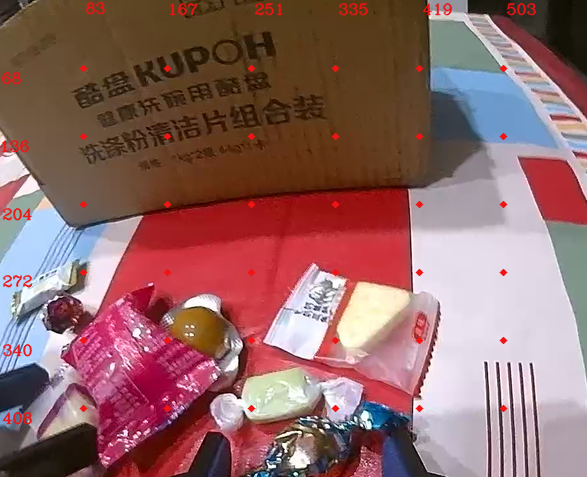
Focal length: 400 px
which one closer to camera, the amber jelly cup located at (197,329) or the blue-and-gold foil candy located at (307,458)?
the blue-and-gold foil candy
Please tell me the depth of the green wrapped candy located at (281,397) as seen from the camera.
5.0 inches
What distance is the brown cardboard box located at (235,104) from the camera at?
6.9 inches
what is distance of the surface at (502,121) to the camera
9.7 inches
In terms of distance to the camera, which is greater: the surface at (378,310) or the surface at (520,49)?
the surface at (520,49)
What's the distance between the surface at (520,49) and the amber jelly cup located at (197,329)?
17.4 inches
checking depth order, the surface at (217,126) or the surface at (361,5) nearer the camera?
the surface at (361,5)
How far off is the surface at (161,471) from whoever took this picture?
4.8 inches
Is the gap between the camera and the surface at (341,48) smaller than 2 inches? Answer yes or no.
no
